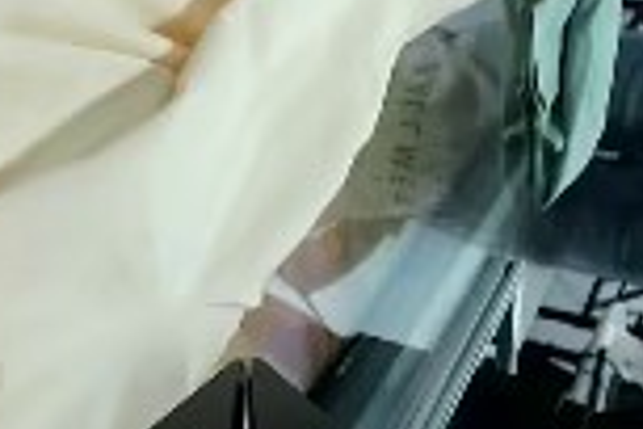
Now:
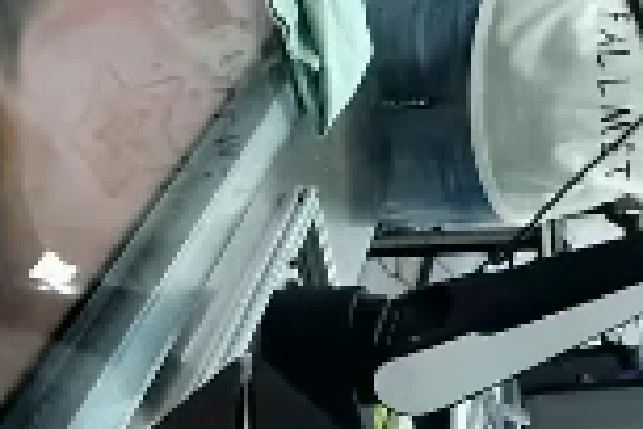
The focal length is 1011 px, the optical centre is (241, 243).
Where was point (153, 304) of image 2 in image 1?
[379, 387]
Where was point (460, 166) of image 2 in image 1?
[639, 236]
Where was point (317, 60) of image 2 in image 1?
[561, 141]
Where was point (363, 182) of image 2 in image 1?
[551, 244]
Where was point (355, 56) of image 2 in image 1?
[592, 136]
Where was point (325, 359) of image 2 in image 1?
out of view
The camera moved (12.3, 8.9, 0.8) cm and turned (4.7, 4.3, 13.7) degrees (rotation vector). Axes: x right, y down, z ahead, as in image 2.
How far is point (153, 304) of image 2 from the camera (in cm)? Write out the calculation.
Match in image 1: (379, 387)
Lens distortion: small
Without the rotation = (379, 387) rotated by (-4.7, -4.3, -13.7) degrees = (345, 442)
Shift in x = 345 − 153 = 192 px
Pixels from centre = 345 − 241 = 104 px
Depth = (focal length × move right − pixels from centre × move ahead) ÷ shift = (1011 × 12.3 − 104 × 0.8) ÷ 192 = (12435.3 − 83.2) ÷ 192 = 12352.1 ÷ 192 = 64.3 cm
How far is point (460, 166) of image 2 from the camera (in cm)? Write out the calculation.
Match in image 1: (639, 236)
Lens distortion: small
Without the rotation = (639, 236) rotated by (-4.7, -4.3, -13.7) degrees = (551, 235)
Shift in x = 551 − 460 = 91 px
Pixels from centre = 551 − 241 = 310 px
Depth = (focal length × move right − pixels from centre × move ahead) ÷ shift = (1011 × 12.3 − 310 × 0.8) ÷ 91 = (12435.3 − 248) ÷ 91 = 12187.3 ÷ 91 = 133.9 cm
